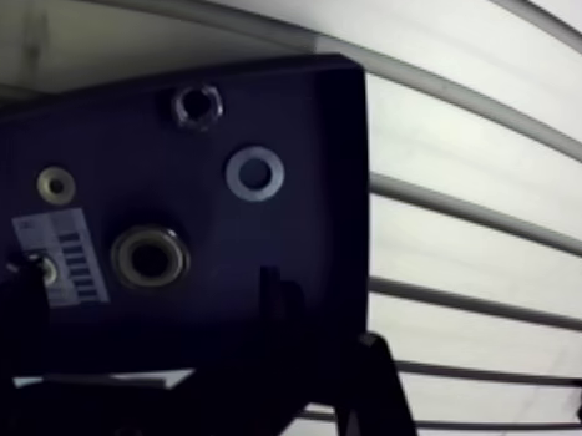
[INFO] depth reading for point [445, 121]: 20 cm
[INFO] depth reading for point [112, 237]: 20 cm
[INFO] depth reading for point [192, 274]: 21 cm
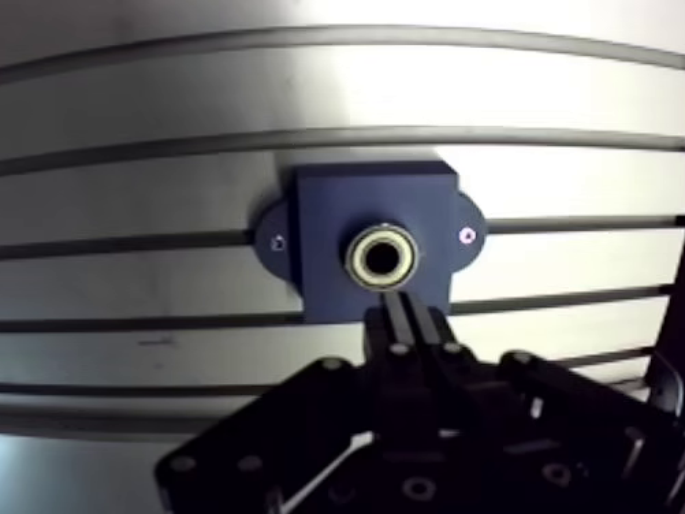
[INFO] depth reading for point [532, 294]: 30 cm
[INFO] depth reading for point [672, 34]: 24 cm
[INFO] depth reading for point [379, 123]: 25 cm
